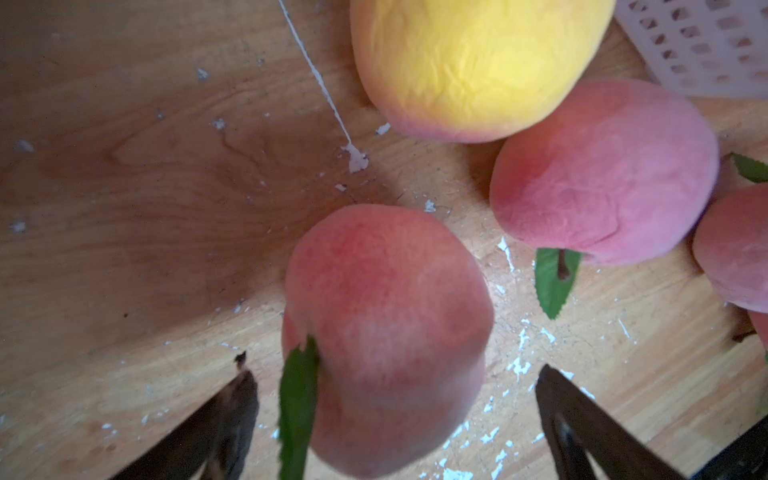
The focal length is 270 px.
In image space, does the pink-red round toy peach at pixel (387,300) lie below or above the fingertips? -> The pink-red round toy peach at pixel (387,300) appears above the fingertips in the image.
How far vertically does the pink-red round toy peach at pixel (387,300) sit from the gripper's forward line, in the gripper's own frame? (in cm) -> It's 4.3 cm up.
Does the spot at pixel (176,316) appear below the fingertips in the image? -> No.
